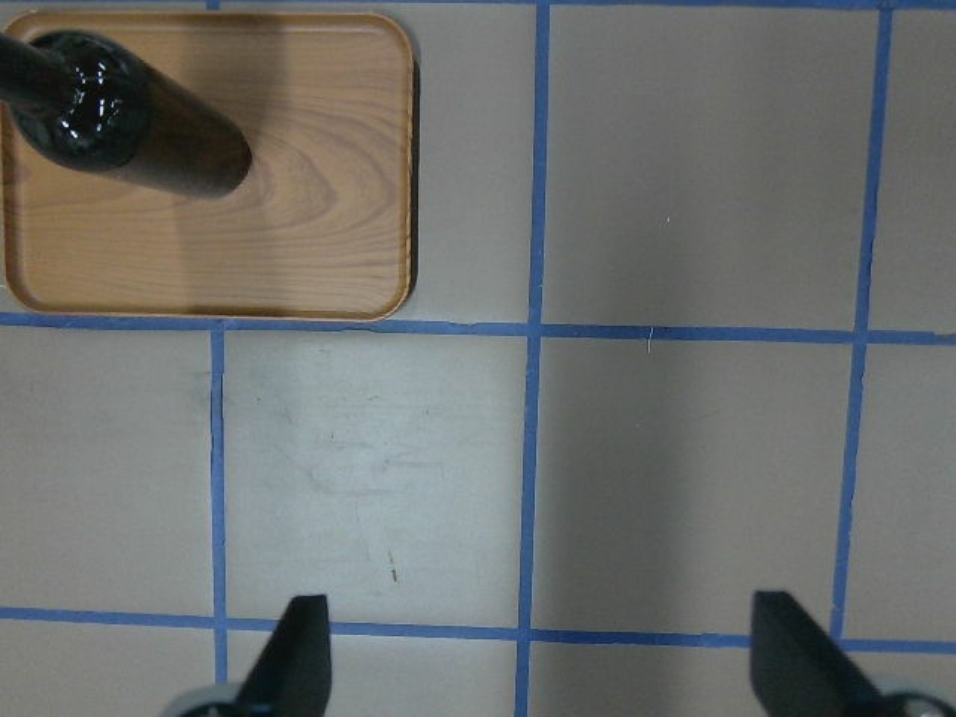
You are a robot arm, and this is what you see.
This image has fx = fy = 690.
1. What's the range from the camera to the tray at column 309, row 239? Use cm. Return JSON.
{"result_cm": 51.6}
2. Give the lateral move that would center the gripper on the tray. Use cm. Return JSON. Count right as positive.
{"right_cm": -14.1}
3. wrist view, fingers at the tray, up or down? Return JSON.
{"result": "up"}
